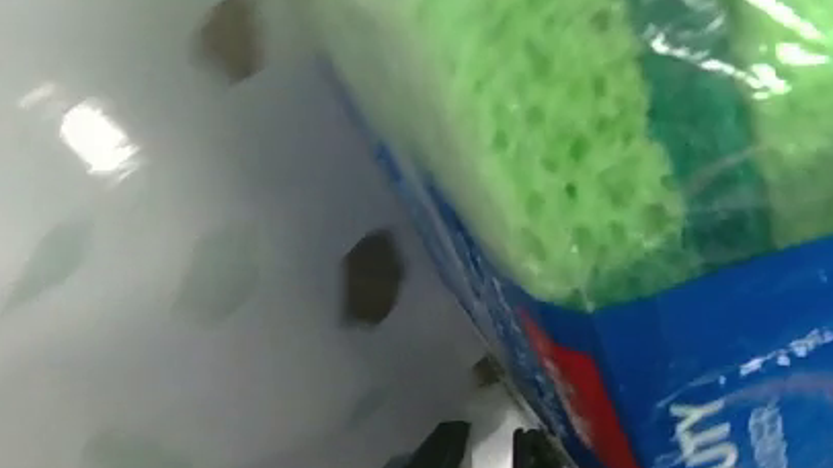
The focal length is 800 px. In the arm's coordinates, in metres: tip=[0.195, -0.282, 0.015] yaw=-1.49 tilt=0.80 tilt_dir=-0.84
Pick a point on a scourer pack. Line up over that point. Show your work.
Scourer pack: at (723, 95)
Going straight down, the gripper lands at: (467, 425)
Gap right in the image ≈ -0.028 m (measured in the arm's xy plane; from this camera angle, the point appears right of the landing spot)
Gap up in the image ≈ 0.072 m
Image right, in the arm's axes = (cos(yaw), sin(yaw)) = (cos(-1.49), sin(-1.49)) = (0.081, -0.997)
Image up, in the arm's axes = (-sin(yaw), cos(yaw)) = (0.997, 0.081)
Move = gap right × image right + gap up × image up = -0.028 × (0.081, -0.997) + 0.072 × (0.997, 0.081) = (0.070, 0.034) m
New position = tip + move = (0.195, -0.282) + (0.070, 0.034) = (0.265, -0.248) m
Distance to move = √(0.070² + 0.034²) = 0.078 m
Lined up already (within 0.02 m)? 0.078 ≥ 0.02, so no
